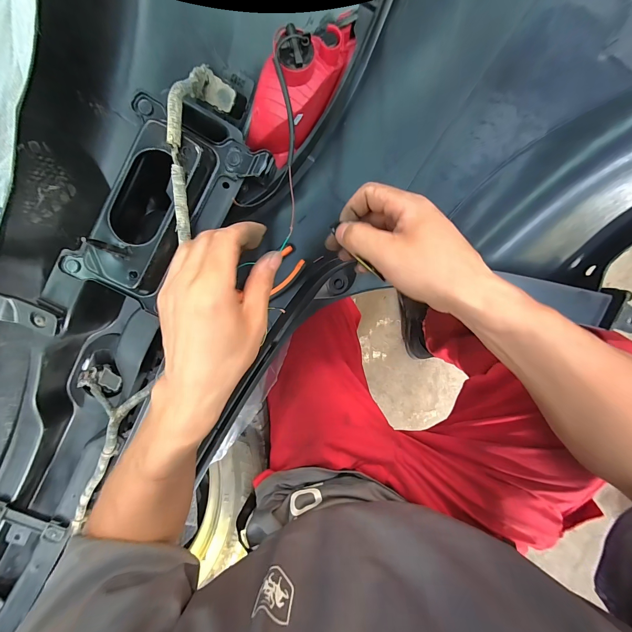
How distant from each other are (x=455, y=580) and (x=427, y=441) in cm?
20.8

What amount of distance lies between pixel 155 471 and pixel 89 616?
0.344 feet

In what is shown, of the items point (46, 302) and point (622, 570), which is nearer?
point (622, 570)

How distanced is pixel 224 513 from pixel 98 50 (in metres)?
0.66

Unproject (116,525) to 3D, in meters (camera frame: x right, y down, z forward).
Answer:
(-0.166, 0.174, 0.249)

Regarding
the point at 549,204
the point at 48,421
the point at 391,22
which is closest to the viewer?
the point at 391,22

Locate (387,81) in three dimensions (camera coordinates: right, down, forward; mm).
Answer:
(80, -263, 334)

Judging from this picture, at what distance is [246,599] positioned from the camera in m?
0.23

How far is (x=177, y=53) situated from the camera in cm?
32.9

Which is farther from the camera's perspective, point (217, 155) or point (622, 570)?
point (217, 155)

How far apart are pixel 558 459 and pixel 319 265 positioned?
1.205 ft

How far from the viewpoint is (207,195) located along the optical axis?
13.28 inches

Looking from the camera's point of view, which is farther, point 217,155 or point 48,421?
point 48,421

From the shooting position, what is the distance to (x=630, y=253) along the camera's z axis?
80.7cm

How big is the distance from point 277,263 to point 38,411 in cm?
41.0

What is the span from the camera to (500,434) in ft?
1.19

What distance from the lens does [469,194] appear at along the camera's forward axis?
1.221 ft

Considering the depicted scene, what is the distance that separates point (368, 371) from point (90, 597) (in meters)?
0.66

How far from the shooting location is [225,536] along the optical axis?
514mm

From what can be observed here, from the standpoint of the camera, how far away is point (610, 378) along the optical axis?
224 millimetres

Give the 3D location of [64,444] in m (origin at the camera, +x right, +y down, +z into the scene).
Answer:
(-0.406, 0.208, 0.482)

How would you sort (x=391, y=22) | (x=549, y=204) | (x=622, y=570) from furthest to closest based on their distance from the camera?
(x=549, y=204) > (x=391, y=22) > (x=622, y=570)

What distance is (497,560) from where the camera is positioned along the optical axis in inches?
10.10
